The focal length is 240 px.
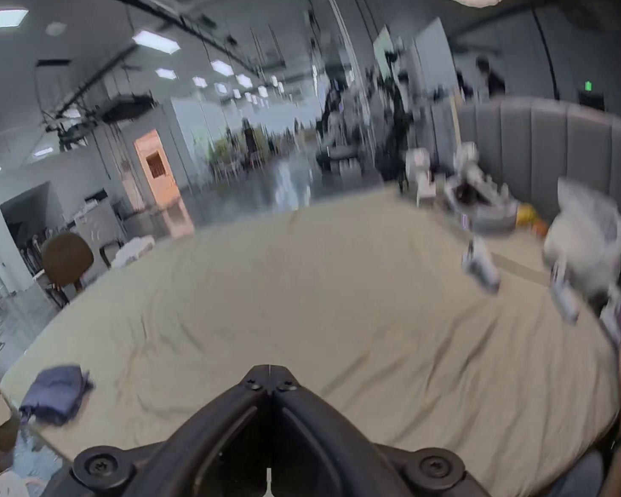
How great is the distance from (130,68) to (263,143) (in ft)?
16.21

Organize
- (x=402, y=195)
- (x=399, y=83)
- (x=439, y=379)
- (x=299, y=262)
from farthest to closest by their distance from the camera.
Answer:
(x=399, y=83)
(x=402, y=195)
(x=299, y=262)
(x=439, y=379)

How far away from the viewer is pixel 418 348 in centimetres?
35.8

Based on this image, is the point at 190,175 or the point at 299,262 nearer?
the point at 299,262

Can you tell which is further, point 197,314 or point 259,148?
point 259,148

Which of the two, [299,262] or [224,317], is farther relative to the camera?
[299,262]

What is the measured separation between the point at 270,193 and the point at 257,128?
3794mm

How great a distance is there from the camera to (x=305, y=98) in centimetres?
625.8

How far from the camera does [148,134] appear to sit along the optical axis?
5.74 metres

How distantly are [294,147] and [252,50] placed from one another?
3.41m

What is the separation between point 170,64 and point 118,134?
2.72m

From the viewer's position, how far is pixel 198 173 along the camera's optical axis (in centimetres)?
646.7

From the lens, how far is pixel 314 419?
0.222 feet

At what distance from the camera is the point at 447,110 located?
7.695 feet

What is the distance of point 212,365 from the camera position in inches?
15.46

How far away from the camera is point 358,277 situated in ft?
1.85

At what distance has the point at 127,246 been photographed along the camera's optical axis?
1.20 meters

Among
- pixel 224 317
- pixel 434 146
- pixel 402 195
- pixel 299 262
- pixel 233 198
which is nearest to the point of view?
pixel 224 317

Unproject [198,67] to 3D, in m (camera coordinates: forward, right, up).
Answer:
(5.372, -3.065, 5.487)

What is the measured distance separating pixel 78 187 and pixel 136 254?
697.2cm

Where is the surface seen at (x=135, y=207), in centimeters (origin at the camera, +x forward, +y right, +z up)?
(620.3, -545.2, 139.3)

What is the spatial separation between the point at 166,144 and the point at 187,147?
0.69 meters

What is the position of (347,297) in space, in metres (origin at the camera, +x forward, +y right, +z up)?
(0.506, 0.081, -0.102)
